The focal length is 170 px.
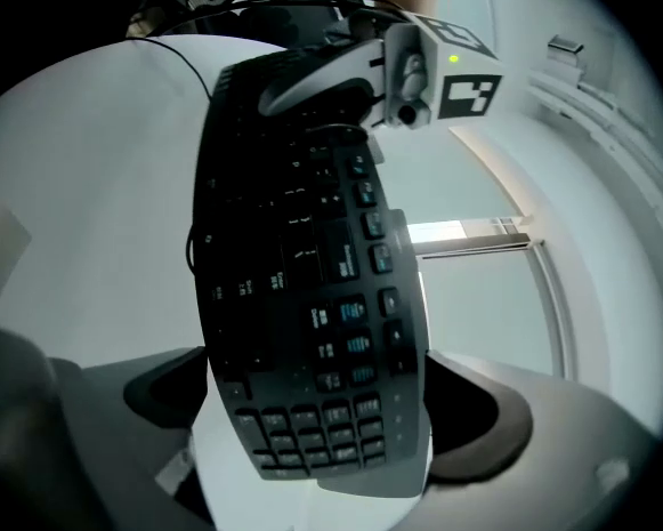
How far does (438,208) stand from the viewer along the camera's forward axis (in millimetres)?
738

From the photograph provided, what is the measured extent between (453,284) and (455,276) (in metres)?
0.038

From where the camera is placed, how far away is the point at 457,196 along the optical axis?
74.0 centimetres

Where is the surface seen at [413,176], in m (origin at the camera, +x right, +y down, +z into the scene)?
(0.467, -0.500, 0.873)

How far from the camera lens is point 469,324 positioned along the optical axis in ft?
1.768

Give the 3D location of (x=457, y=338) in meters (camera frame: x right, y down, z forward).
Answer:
(0.464, 0.263, 0.533)

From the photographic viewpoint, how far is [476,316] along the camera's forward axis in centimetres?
54.2

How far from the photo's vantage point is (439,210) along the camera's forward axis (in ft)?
2.396

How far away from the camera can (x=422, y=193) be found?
800mm

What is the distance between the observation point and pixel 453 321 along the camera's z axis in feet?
1.849

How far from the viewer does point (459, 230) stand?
29.48 inches

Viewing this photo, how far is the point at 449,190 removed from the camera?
771 mm

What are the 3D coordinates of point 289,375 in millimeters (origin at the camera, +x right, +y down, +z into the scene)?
(-23, 63, 87)
